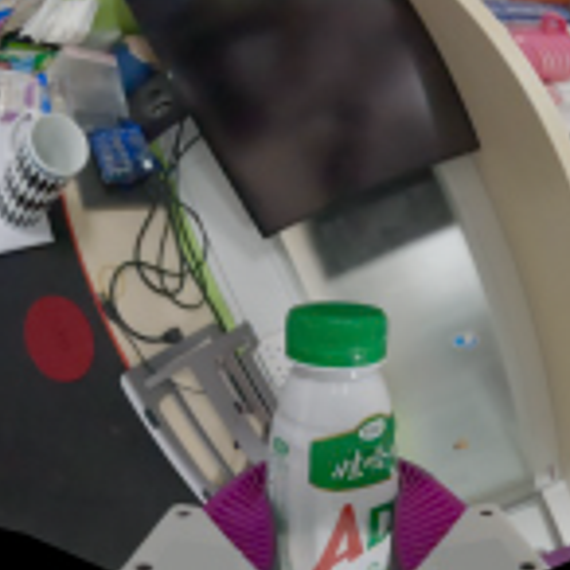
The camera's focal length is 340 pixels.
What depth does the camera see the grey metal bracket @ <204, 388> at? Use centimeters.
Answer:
39.8 centimetres
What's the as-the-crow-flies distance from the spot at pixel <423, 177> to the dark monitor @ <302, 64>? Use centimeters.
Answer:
23.7 centimetres
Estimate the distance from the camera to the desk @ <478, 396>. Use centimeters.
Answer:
47.7 centimetres
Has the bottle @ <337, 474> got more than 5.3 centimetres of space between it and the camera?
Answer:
yes
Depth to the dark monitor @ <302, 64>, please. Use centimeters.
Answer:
35.2 centimetres
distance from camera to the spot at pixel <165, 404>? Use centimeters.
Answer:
37.5 centimetres
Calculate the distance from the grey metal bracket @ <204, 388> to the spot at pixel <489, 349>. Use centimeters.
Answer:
42.7 centimetres
